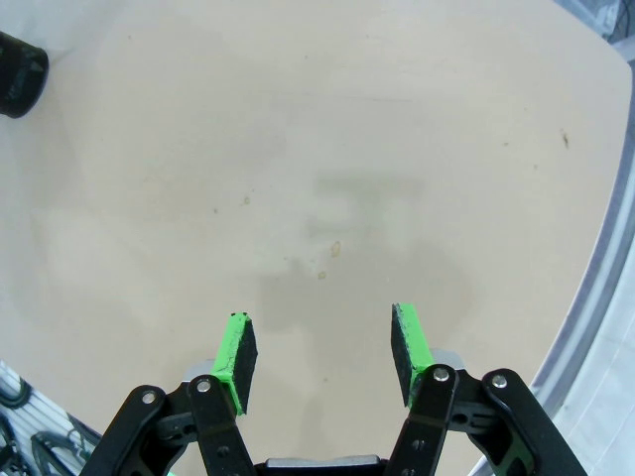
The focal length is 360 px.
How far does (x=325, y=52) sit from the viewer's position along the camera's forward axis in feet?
0.83

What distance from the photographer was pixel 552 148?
0.836 ft

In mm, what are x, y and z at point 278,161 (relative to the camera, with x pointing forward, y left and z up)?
(264, 30, 62)

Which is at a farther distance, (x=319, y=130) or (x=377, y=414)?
(x=377, y=414)

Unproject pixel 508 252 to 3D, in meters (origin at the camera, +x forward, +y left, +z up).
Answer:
(0.266, -0.155, -0.006)

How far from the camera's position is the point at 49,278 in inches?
11.02

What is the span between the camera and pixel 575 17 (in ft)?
0.78

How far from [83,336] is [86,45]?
28.0 cm

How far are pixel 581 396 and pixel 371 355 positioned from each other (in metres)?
0.48

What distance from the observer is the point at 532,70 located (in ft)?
0.81

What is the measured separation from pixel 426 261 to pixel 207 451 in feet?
0.74

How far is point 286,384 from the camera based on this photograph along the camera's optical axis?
28.3 centimetres

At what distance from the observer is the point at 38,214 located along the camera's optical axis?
0.899 ft

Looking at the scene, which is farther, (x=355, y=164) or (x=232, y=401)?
(x=355, y=164)

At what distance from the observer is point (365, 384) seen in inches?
11.06

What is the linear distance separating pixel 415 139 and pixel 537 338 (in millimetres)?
204

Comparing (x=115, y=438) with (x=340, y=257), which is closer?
(x=115, y=438)
